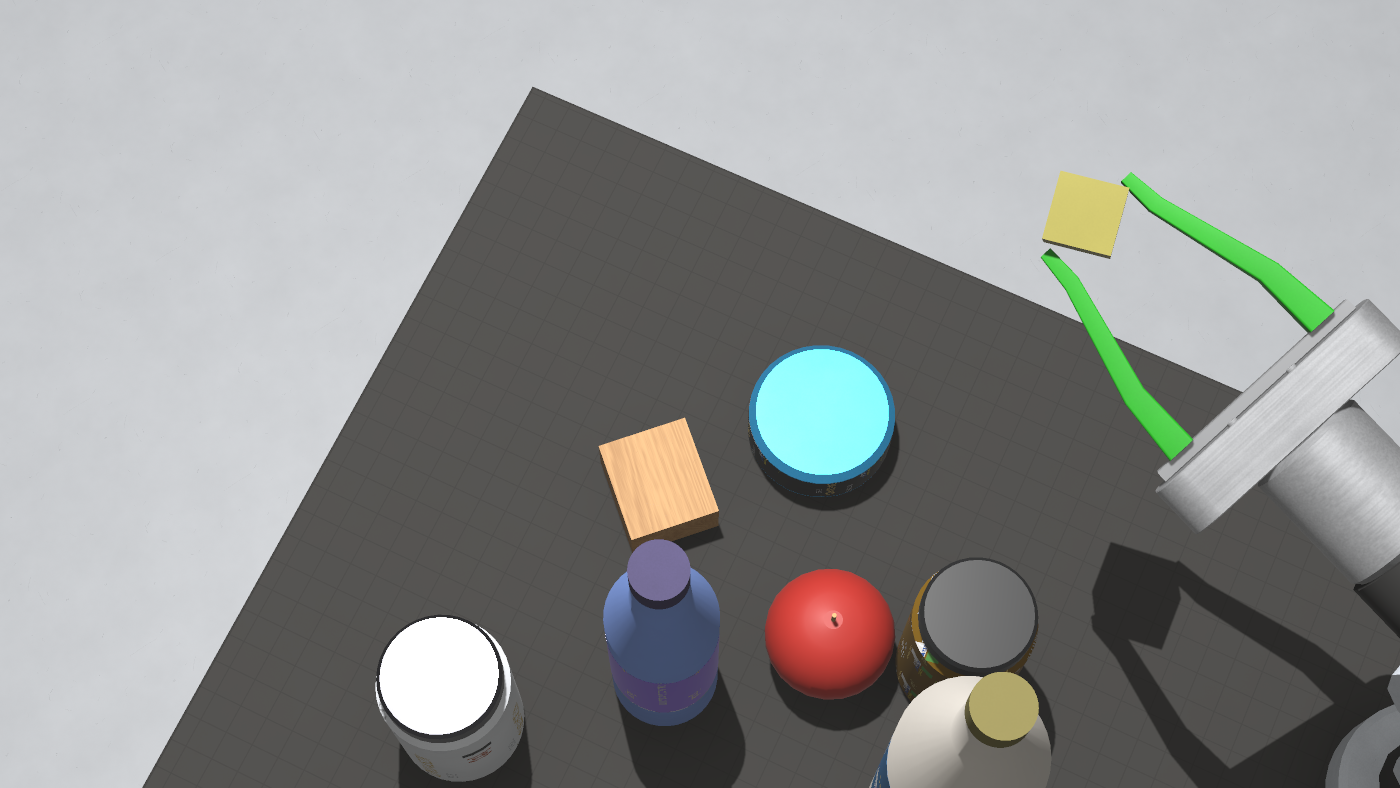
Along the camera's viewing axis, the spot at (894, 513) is one hundred twenty-nine centimetres out.
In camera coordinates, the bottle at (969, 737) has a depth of ninety-seven centimetres.
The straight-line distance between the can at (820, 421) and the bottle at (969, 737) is thirty-three centimetres.
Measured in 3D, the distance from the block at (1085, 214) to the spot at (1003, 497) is thirty-five centimetres.
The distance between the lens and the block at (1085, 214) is ninety-seven centimetres.
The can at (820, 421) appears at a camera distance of one hundred twenty-seven centimetres.
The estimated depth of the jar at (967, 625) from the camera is one hundred fourteen centimetres.
